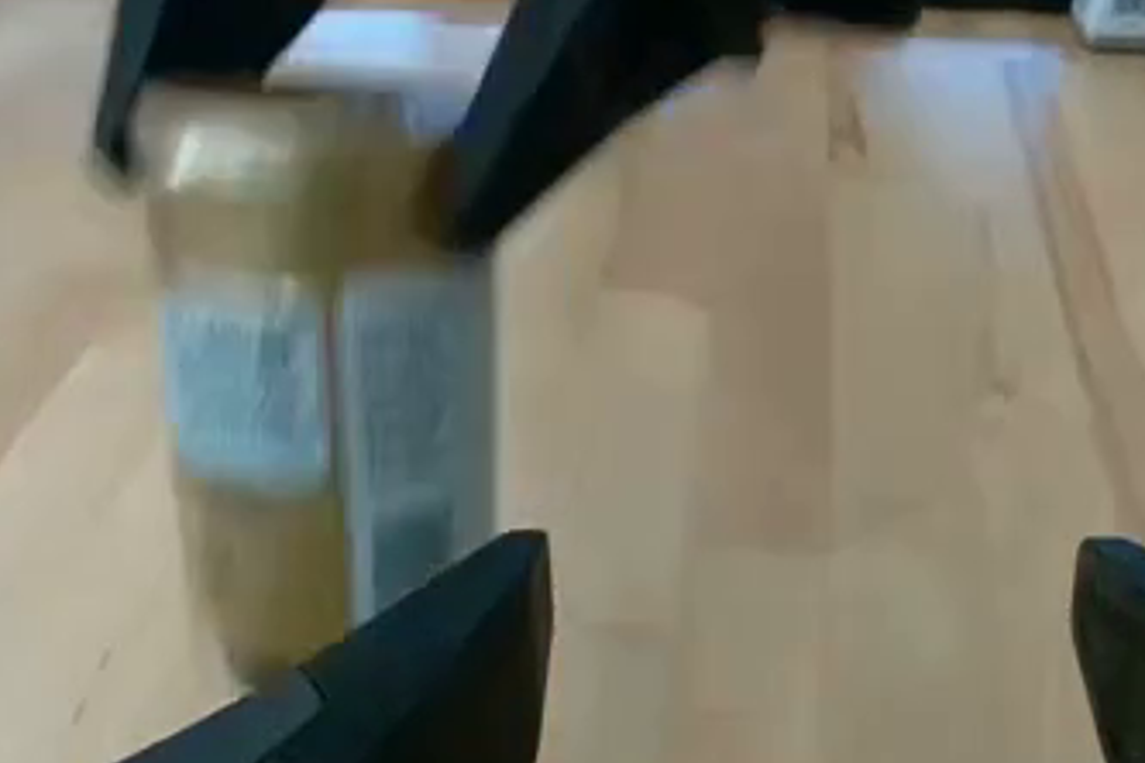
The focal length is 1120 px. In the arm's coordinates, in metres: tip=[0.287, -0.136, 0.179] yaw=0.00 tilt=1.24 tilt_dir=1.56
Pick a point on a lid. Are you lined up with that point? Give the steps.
Lid: pixel (280, 156)
Going straight down, the gripper lands: below the picture
Error right in the picture ≈ -0.071 m
Error up in the picture ≈ 0.078 m
Picture right, in the arm's axes = (cos(yaw), sin(yaw)) = (cos(0.00), sin(0.00)) = (1.000, 0.000)
Picture up, in the arm's axes = (-sin(yaw), cos(yaw)) = (0.000, 1.000)
Move = error right · picture right + error up · picture up = -0.071 · (1.000, 0.000) + 0.078 · (0.000, 1.000) = (-0.071, 0.078) m
Target = tip + move = (0.287, -0.136) + (-0.071, 0.078) = (0.216, -0.058) m
Distance to move = √((-0.071)² + 0.078²) = 0.105 m
Lined up (within 0.02 m)? 0.105 ≥ 0.02, so no
